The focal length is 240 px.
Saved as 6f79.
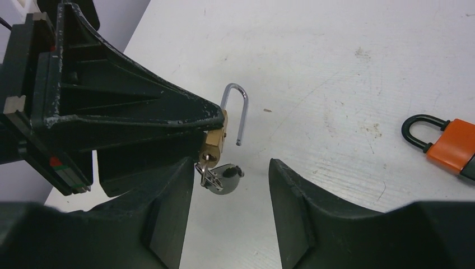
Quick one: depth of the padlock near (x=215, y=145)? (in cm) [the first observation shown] 13.4
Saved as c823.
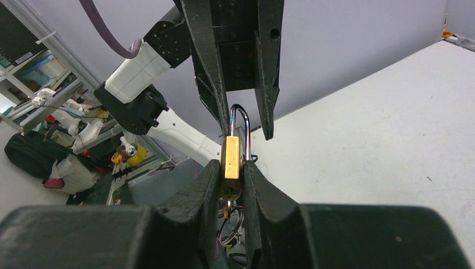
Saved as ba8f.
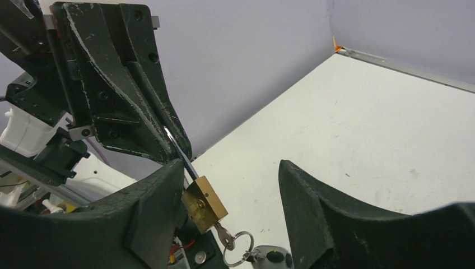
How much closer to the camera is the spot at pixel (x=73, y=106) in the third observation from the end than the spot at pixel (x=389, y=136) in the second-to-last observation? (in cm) 49.9
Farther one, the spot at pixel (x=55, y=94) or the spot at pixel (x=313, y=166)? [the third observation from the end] spot at pixel (x=313, y=166)
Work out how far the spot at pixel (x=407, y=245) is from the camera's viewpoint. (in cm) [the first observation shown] 3.5
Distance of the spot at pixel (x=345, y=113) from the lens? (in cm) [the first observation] 27.1
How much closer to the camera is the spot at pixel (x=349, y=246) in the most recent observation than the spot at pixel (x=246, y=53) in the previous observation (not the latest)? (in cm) 16.1
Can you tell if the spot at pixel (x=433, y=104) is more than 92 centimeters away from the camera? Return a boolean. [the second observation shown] False
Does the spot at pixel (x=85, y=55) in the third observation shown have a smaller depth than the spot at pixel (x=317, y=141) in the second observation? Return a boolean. True
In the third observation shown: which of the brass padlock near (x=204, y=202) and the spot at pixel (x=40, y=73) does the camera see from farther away spot at pixel (x=40, y=73)
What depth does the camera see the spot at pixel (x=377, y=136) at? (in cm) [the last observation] 60.0
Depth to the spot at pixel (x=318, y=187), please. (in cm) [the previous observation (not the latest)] 60.8
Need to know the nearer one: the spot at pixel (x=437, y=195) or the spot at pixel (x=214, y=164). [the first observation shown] spot at pixel (x=214, y=164)
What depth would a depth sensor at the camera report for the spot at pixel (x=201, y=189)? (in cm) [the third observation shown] 13.5
